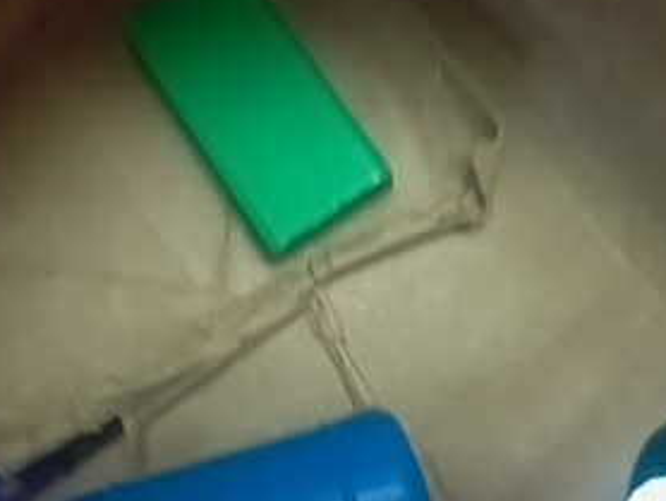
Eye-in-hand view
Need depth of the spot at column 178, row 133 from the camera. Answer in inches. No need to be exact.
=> Close to 7 inches.
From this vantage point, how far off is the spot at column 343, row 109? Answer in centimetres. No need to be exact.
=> Estimated at 16 centimetres.
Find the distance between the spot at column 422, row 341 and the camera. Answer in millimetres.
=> Close to 170 millimetres.
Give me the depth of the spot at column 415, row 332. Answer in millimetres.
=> About 170 millimetres from the camera.
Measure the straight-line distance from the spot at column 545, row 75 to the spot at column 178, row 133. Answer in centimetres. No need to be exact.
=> That's roughly 8 centimetres.
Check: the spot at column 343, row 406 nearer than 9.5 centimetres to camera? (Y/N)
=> N
